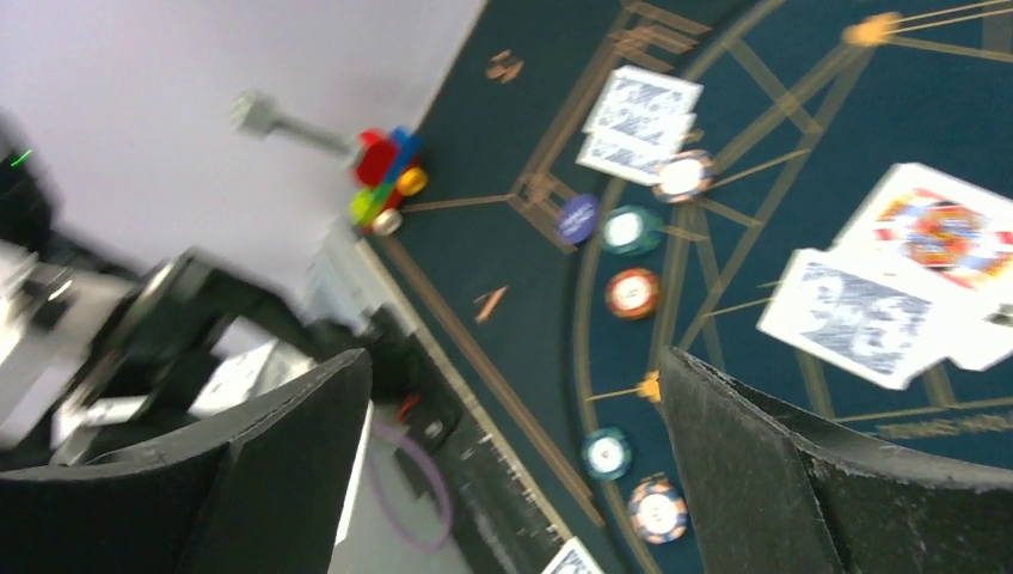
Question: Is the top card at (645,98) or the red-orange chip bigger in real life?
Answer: The top card

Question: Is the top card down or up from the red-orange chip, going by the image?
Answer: Up

